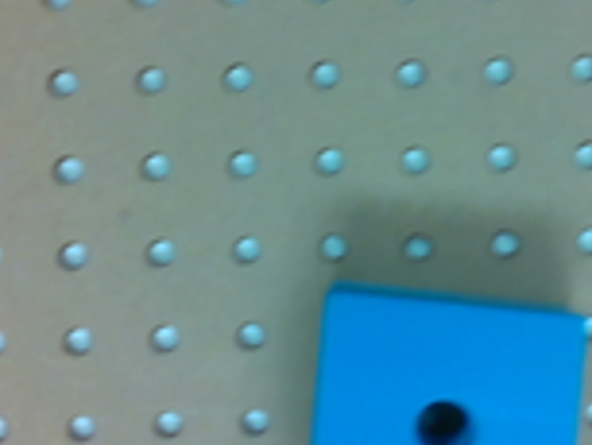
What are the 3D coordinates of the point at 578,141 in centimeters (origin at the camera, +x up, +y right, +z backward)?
(2.4, 8.2, -33.9)

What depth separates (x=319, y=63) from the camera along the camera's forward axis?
1.126 feet

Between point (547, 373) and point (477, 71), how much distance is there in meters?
0.089

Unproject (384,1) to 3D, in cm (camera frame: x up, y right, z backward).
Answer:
(6.4, 2.6, -34.0)

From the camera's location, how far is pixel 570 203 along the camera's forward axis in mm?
340

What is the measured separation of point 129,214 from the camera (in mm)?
350

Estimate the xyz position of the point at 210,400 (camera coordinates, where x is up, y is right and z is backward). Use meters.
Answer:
(-0.052, -0.025, -0.352)

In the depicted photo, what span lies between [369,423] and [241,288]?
0.191ft

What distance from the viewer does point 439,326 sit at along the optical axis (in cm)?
31.5

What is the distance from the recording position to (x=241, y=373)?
35.1 centimetres

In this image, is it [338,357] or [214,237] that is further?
[214,237]

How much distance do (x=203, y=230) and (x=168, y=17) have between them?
6.2cm

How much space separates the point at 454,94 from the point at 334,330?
3.08 inches

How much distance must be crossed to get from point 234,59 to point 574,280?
0.387ft

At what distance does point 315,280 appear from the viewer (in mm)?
347

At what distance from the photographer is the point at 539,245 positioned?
13.44 inches

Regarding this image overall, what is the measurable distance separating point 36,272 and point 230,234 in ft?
0.188

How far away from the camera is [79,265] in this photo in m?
0.353

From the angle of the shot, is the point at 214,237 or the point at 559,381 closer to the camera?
the point at 559,381

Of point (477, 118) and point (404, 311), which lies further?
point (477, 118)

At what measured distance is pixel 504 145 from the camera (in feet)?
1.119
